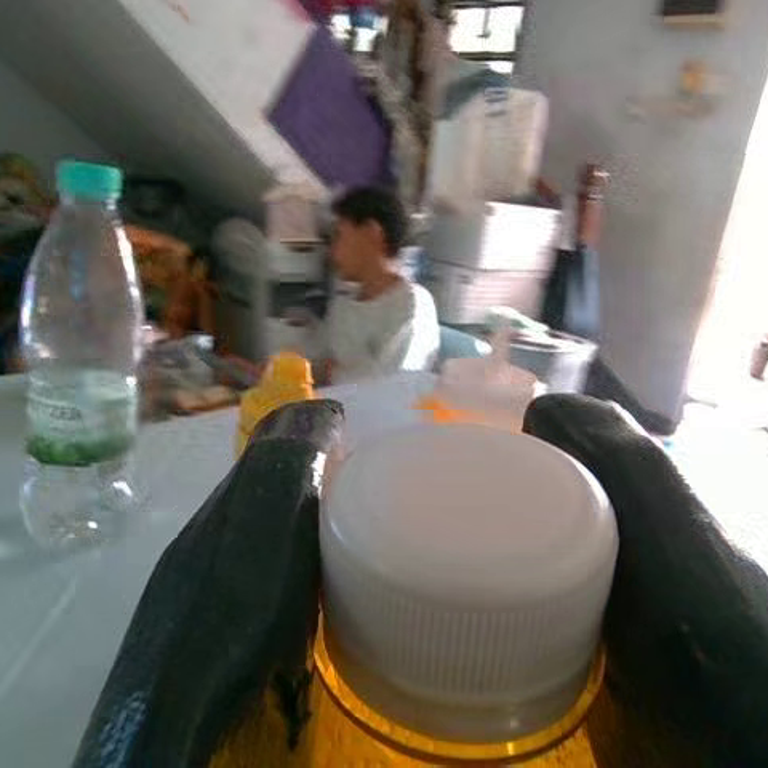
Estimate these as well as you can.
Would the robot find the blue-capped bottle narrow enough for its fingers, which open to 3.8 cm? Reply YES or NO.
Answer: NO.
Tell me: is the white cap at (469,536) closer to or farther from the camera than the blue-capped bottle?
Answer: Closer.
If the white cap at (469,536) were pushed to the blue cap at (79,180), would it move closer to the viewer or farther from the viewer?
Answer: Farther.
